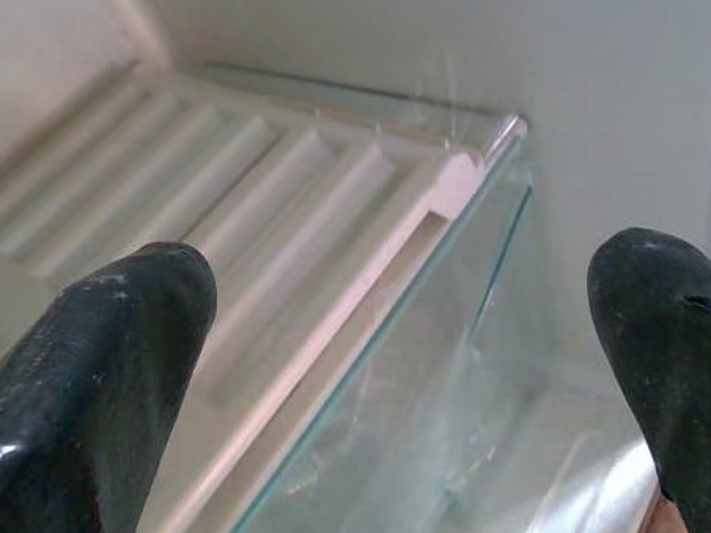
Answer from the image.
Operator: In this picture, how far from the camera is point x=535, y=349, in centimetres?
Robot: 38.7cm
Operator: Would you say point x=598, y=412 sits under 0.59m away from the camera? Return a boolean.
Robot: true
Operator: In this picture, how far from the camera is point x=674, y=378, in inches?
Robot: 3.0in
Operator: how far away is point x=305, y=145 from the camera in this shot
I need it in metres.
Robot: 0.288m
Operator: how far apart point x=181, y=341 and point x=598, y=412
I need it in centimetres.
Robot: 36.0cm
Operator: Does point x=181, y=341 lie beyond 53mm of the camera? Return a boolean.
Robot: true
